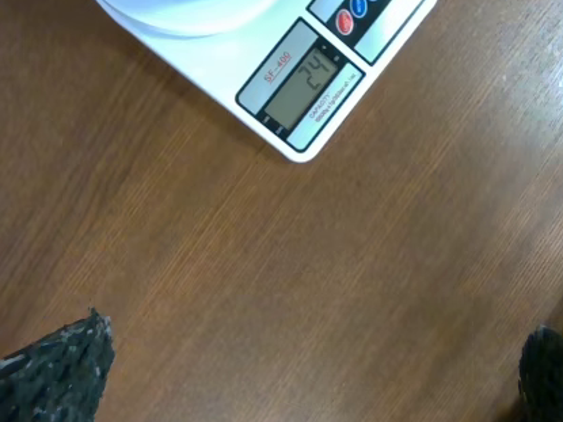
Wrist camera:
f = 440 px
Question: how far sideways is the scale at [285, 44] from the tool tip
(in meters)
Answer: 0.024 to the left

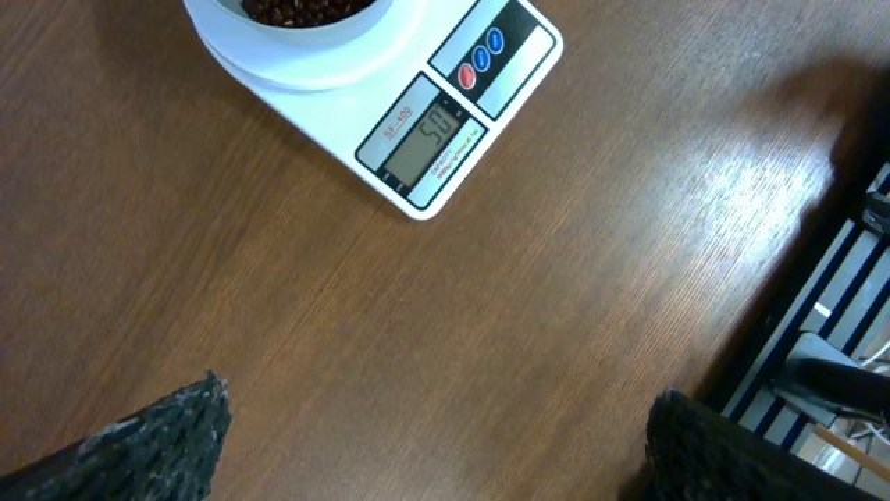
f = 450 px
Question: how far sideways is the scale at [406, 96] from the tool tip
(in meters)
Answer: 0.024 to the left

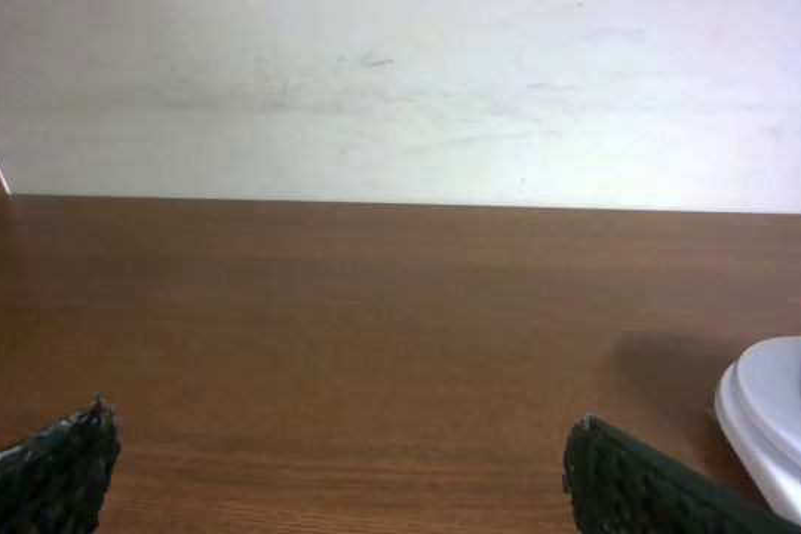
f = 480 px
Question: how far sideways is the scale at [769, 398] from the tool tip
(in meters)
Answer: 0.241 to the right

